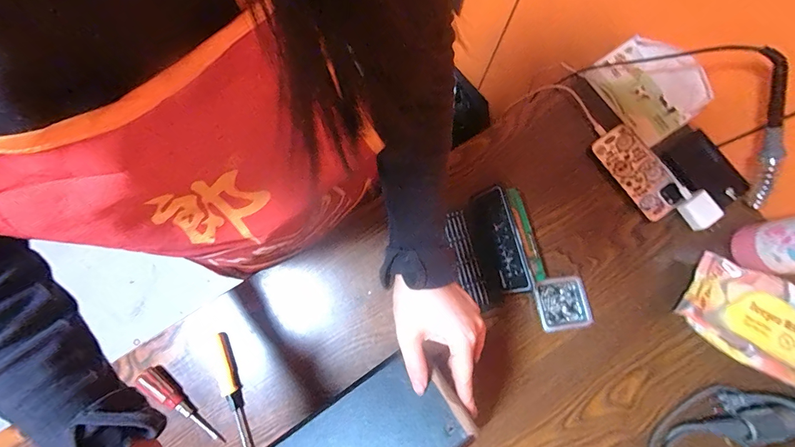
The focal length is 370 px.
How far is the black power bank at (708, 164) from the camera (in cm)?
52.1
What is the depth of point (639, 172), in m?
0.528
